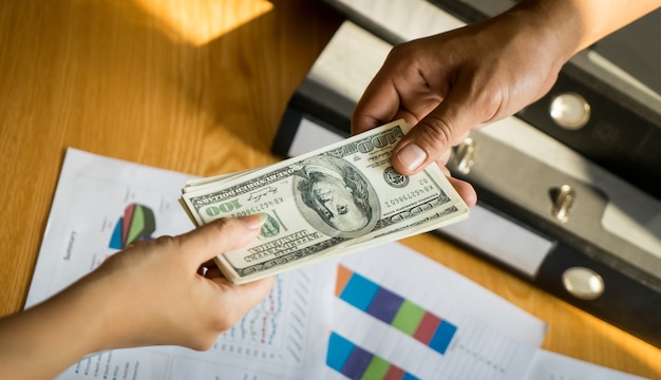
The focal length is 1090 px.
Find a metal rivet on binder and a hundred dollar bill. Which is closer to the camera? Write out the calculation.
Metal rivet on binder: pixel (583, 283), depth ≈ 75.1 cm
Hundred dollar bill: pixel (324, 203), depth ≈ 66.1 cm
Comparison: 66.1 < 75.1
Closer to the camera: hundred dollar bill
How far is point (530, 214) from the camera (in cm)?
72.9
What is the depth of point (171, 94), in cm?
78.7
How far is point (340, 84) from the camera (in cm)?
75.2
